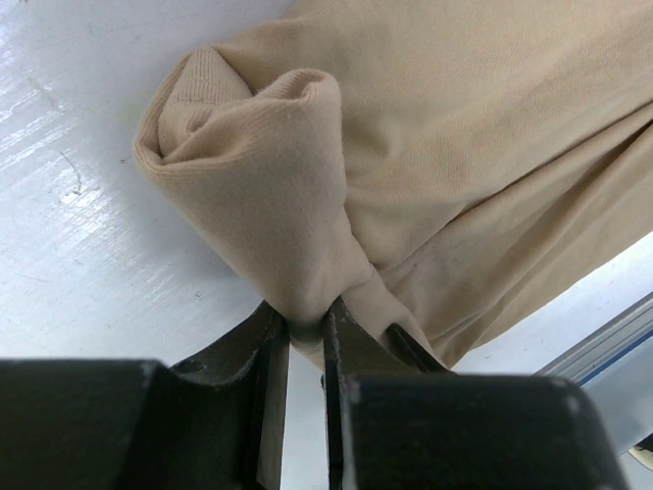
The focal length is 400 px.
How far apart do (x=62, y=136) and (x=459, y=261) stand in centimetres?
16.7

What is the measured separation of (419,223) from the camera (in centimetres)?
16.5

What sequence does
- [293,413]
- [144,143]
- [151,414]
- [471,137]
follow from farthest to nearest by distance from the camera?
[293,413] > [471,137] > [144,143] > [151,414]

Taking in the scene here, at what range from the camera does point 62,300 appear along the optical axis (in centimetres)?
12.9

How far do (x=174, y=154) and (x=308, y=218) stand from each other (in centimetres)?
3.7

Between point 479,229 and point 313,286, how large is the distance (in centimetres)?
9.7

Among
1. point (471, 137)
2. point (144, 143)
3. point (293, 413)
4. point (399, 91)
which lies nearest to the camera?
point (144, 143)

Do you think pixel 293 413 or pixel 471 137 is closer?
pixel 471 137

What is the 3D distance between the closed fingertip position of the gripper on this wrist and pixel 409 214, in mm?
51

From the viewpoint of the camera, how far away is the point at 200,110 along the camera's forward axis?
9.7 centimetres

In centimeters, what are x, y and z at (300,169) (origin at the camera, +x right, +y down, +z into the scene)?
(-0.6, -1.9, 9.7)

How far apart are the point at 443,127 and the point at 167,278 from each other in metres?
0.11

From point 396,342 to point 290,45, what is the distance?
12.6 centimetres

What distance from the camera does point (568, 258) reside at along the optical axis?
0.23 m

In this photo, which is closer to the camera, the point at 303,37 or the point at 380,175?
the point at 303,37

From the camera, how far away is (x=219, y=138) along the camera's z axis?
0.09m

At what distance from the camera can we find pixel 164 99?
0.337 feet

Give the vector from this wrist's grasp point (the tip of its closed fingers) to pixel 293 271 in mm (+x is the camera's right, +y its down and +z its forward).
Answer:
(-3, -11, -34)

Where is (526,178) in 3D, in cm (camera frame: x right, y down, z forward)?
(9.1, -3.1, 17.9)

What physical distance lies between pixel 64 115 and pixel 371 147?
0.09 m

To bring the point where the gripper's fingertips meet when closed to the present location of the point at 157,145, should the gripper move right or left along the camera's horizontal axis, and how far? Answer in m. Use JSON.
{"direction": "left", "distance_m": 0.037}

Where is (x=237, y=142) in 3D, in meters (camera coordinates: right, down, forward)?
(-0.020, -0.024, 0.091)

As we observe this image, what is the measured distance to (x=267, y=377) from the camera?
0.08m

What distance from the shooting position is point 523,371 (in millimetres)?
314

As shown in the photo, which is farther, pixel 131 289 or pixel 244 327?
pixel 131 289

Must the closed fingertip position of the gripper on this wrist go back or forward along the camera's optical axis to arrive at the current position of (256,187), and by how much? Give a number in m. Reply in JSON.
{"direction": "back", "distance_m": 0.053}

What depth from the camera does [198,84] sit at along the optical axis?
9.9 centimetres
